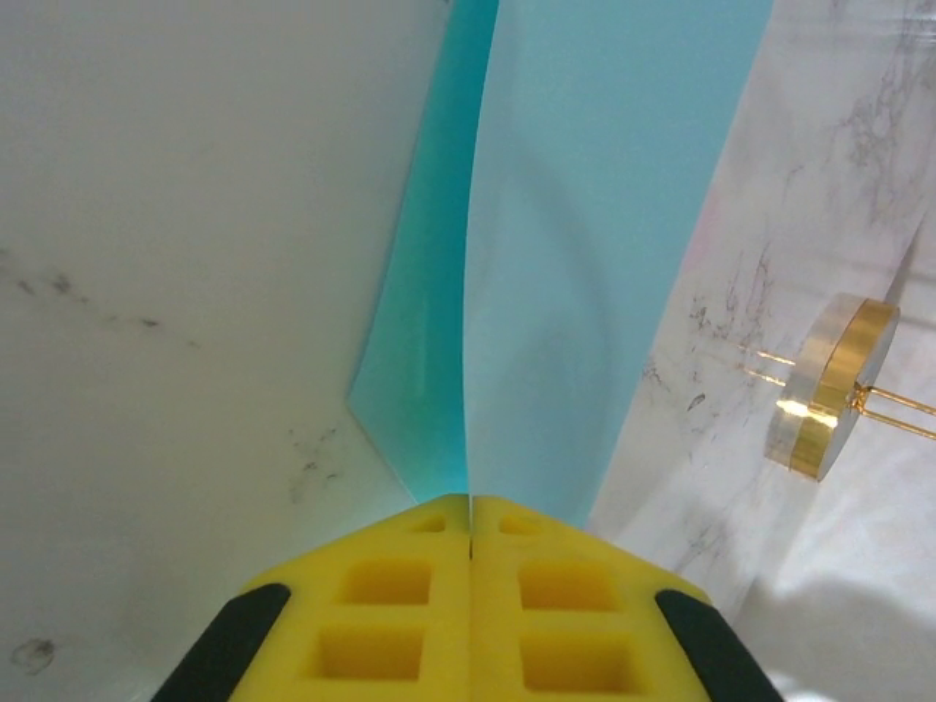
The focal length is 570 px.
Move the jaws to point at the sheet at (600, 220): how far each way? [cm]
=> Right: 2.6 cm, up: 3.7 cm.
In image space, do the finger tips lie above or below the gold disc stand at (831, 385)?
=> Below.
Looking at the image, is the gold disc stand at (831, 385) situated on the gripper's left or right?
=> Right.
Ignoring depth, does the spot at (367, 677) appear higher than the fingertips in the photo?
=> No.
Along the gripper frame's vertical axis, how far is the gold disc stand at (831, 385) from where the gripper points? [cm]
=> Down: 15.3 cm.
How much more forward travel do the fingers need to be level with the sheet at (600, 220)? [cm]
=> 5.0 cm.
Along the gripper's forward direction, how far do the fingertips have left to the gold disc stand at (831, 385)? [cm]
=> 28.2 cm.
